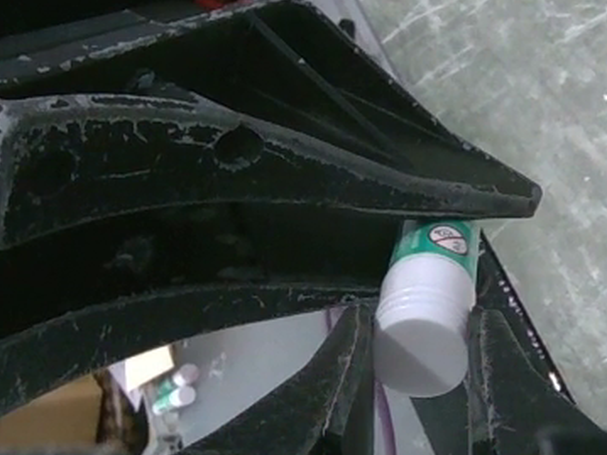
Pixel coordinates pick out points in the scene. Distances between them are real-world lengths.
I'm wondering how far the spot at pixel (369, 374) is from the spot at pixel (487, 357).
1.8 centimetres
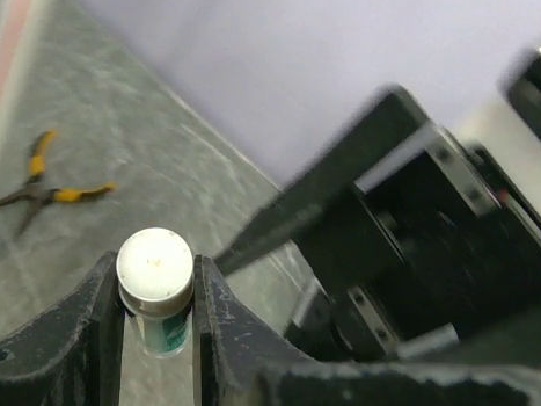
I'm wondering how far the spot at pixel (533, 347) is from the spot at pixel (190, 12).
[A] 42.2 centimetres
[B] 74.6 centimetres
B
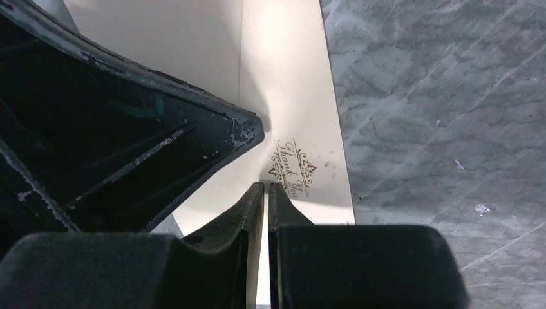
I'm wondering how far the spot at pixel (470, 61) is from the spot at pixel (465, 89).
1.1 centimetres
